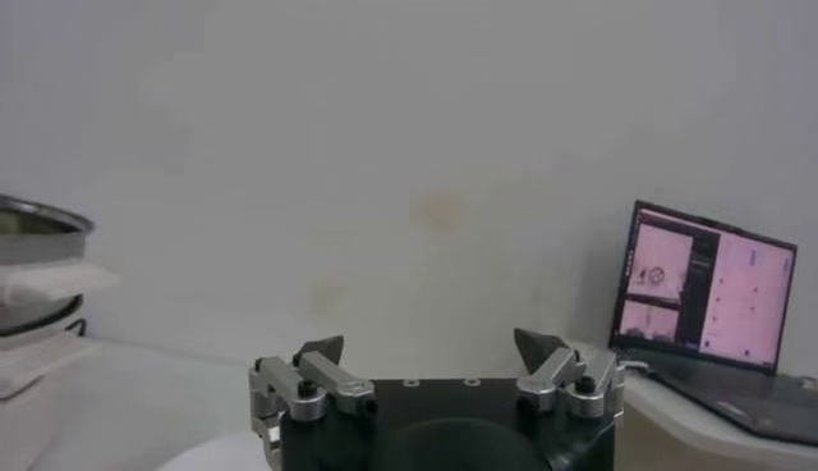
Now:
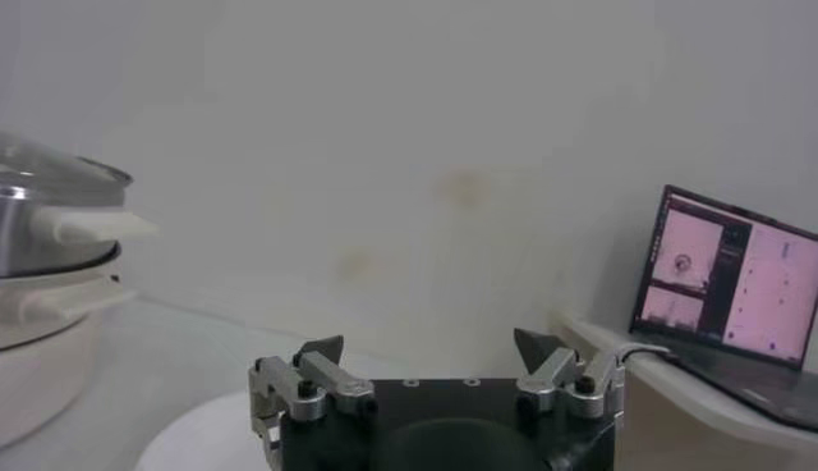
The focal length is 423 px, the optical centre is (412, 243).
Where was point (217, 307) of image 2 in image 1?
[192, 345]
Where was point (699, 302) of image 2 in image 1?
[675, 313]
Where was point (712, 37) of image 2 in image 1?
[670, 55]
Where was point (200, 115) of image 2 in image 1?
[167, 150]
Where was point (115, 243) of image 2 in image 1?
[76, 297]
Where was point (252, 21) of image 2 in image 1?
[218, 54]
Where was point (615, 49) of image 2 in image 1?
[579, 69]
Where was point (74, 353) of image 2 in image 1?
[32, 414]
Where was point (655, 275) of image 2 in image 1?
[630, 289]
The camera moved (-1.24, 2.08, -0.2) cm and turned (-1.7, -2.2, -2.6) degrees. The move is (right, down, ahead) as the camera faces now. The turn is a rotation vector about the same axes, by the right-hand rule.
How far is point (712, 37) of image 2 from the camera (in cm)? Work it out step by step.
In image 1: (670, 55)
Lens distortion: small
Corrected for the turn = (670, 55) rotated by (1.7, 2.2, 2.6) degrees = (706, 48)
Parallax in y = 48 − 37 = 11 px
Pixels from centre = 48 − 243 = -195 px
Depth = (focal length × move down − pixels from centre × move ahead) / parallax = (423 × 2.08 − (-195) × (-0.2)) / 11 = (879.84 − 39) / 11 = 840.84 / 11 = 76.4 cm
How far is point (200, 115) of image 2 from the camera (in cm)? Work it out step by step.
In image 1: (167, 150)
Lens distortion: small
Corrected for the turn = (167, 150) rotated by (1.7, 2.2, 2.6) degrees = (191, 128)
Parallax in y = 128 − 115 = 13 px
Pixels from centre = 128 − 243 = -115 px
Depth = (focal length × move down − pixels from centre × move ahead) / parallax = (423 × 2.08 − (-115) × (-0.2)) / 13 = (879.84 − 23) / 13 = 856.84 / 13 = 65.9 cm
